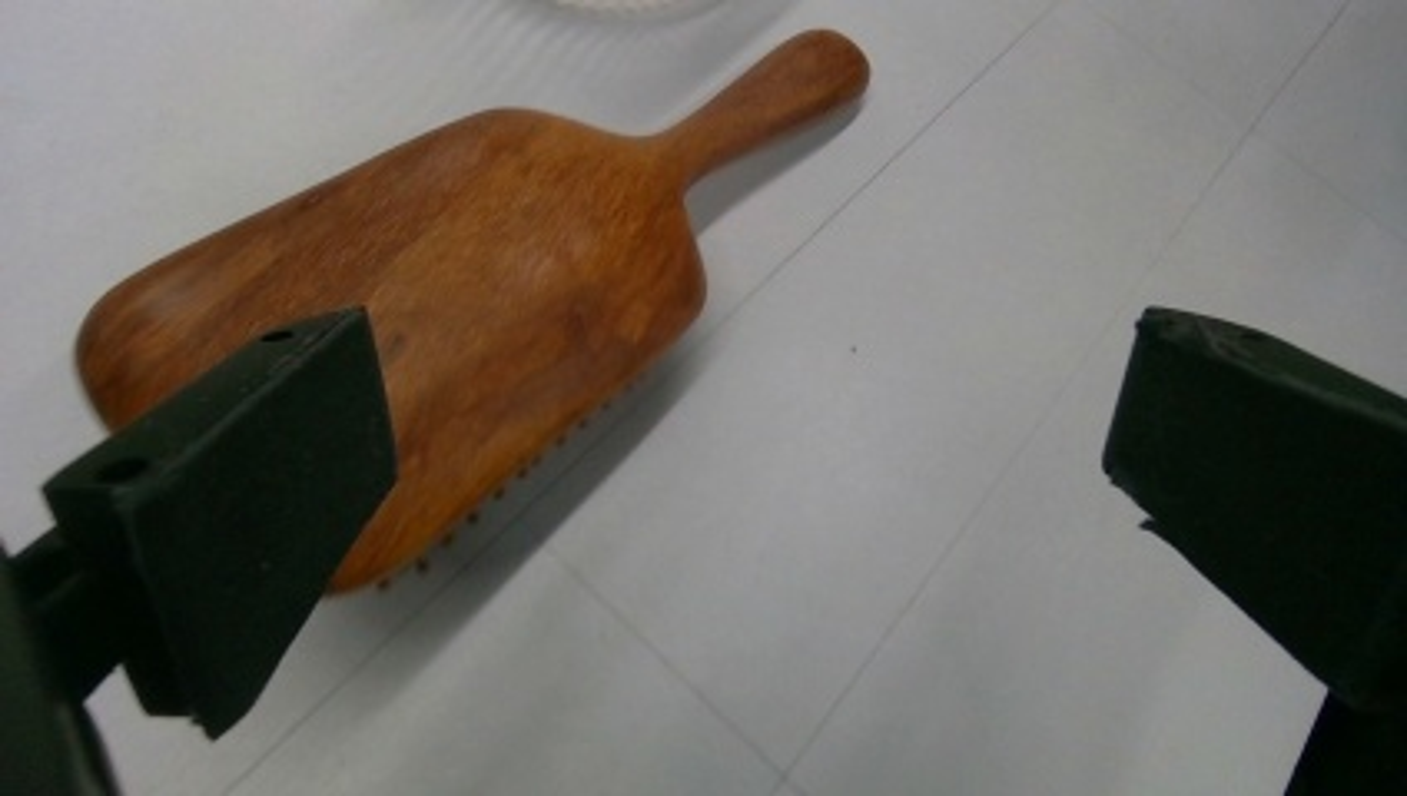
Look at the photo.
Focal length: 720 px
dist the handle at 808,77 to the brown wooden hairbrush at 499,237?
~12.4 cm
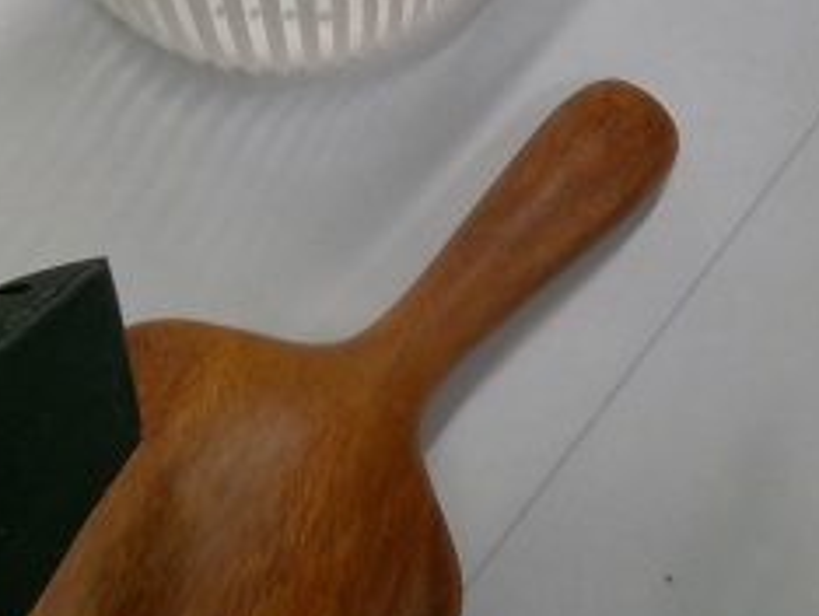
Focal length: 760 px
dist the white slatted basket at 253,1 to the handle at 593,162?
~8.0 cm
